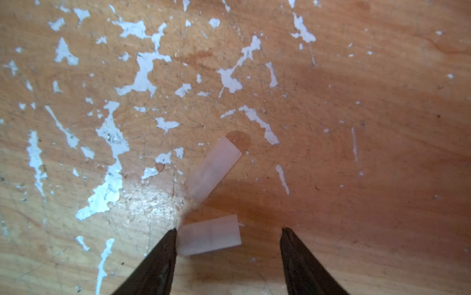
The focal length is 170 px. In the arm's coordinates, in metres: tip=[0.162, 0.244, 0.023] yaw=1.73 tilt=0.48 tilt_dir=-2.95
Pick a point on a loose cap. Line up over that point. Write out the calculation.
Loose cap: at (210, 235)
Spot straight below the gripper: (228, 237)
Error right in the picture ≈ -0.010 m
Error up in the picture ≈ 0.002 m
Picture right, in the arm's axes = (cos(yaw), sin(yaw)) = (cos(1.73), sin(1.73)) = (-0.159, 0.987)
Picture up, in the arm's axes = (-sin(yaw), cos(yaw)) = (-0.987, -0.159)
Move = error right * picture right + error up * picture up = -0.010 * (-0.159, 0.987) + 0.002 * (-0.987, -0.159) = (0.000, -0.010) m
Goal = tip + move = (0.162, 0.244) + (0.000, -0.010) = (0.162, 0.234) m
Length of the move = sqrt(0.000^2 + (-0.010)^2) = 0.010 m
Already lined up (within 0.02 m)? 0.010 < 0.02, so yes
